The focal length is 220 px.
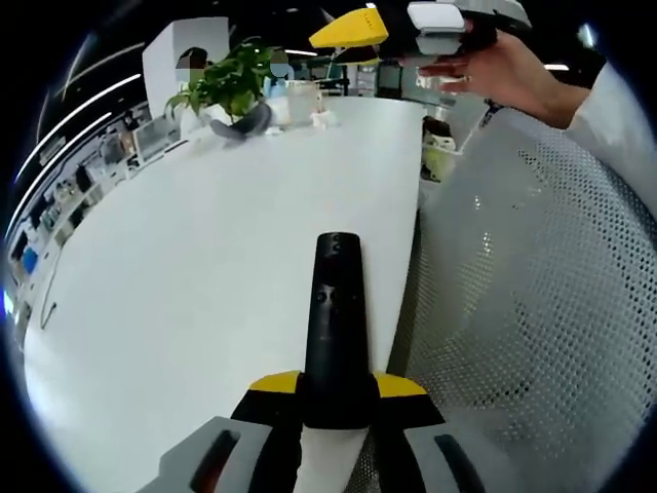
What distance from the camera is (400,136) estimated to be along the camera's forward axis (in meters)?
0.439

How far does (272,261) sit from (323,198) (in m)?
0.107

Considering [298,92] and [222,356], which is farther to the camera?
[298,92]

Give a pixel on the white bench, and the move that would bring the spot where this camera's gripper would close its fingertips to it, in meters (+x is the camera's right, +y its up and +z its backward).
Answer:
[205, 256], offset (-0.138, 0.060, -0.071)

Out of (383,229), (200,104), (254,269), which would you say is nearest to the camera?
(254,269)

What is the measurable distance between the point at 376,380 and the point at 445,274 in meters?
0.104

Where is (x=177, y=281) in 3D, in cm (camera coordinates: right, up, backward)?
(-16.5, -1.7, -17.4)

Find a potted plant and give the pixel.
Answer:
(228, 87)

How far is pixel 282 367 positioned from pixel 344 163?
0.986 ft

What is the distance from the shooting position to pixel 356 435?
0.099 metres

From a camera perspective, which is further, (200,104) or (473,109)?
(473,109)

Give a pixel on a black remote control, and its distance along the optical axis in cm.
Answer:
(335, 329), 11.9 cm

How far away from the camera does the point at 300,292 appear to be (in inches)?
6.56

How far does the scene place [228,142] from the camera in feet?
1.602

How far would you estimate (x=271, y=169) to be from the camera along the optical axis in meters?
0.316

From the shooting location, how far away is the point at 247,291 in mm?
167

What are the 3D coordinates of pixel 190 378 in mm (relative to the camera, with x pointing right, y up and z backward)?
(-111, -84, -116)

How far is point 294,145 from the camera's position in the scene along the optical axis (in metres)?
0.394

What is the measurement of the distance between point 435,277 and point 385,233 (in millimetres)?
67

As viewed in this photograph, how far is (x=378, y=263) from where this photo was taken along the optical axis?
0.603ft

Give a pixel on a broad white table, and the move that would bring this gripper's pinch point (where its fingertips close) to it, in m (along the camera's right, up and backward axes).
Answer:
[205,235], offset (-0.155, 0.085, -0.093)
